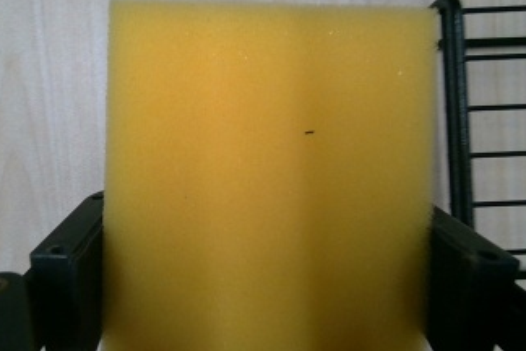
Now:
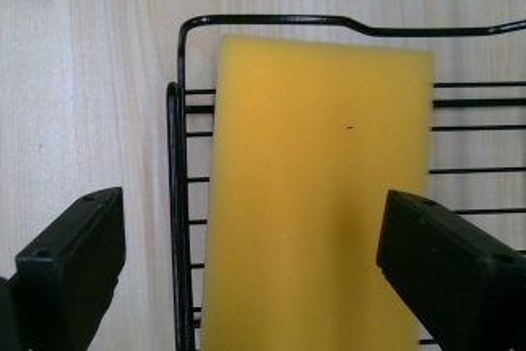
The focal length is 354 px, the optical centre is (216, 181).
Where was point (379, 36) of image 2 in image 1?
out of view
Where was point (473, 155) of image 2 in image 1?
out of view
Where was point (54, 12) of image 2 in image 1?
out of view
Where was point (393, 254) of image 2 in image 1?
on the gripper
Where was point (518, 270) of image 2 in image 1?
on the gripper
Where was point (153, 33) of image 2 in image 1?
out of view
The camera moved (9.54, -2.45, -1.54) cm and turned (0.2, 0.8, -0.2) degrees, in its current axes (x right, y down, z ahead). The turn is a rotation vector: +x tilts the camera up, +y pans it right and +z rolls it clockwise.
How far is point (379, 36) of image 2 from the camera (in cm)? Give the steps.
In image 1: out of view, so can't triangulate
Depth by eye ≈ 18.0 cm
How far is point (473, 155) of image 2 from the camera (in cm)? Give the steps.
In image 1: out of view, so can't triangulate
Depth by eye ≈ 18.3 cm
